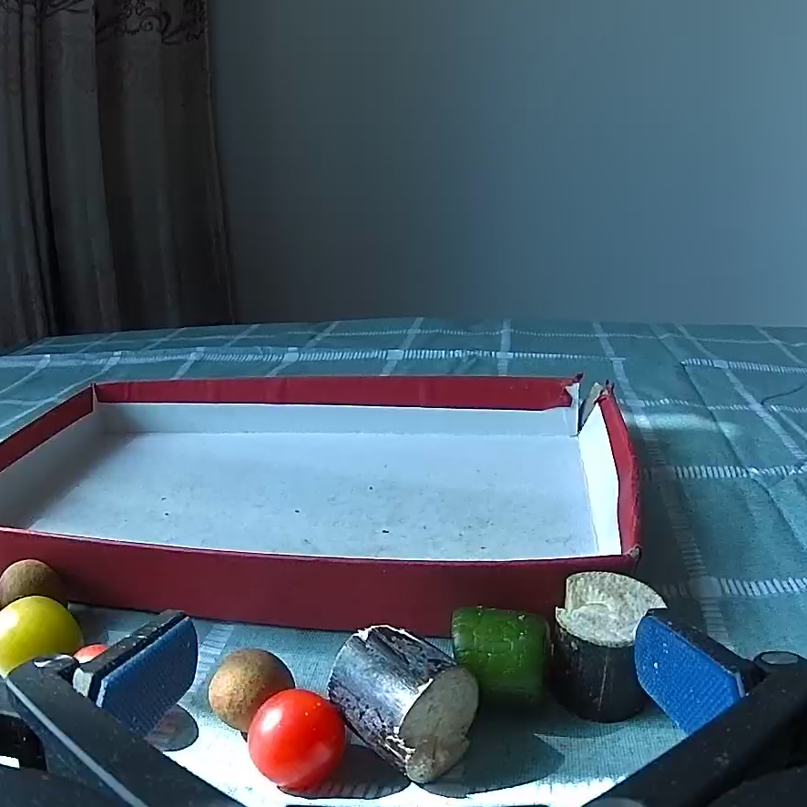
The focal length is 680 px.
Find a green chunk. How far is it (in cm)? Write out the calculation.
Location: (503, 654)
Edge pixels: (494, 703), (501, 609)
Apparent size = √((501 − 494)² + (703 − 609)²) = 94 px
Actual size ≈ 2.8 cm
Distance from the camera = focal length × actual size ÷ apparent size = 680 × 2.8 ÷ 94 = 20.3 cm
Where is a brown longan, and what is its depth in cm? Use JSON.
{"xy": [250, 688], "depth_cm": 18.4}
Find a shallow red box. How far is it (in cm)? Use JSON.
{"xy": [280, 590], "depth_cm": 22.8}
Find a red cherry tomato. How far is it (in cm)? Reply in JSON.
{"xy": [295, 738], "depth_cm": 16.4}
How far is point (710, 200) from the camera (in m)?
1.003
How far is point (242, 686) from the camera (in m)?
0.184
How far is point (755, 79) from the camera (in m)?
0.888
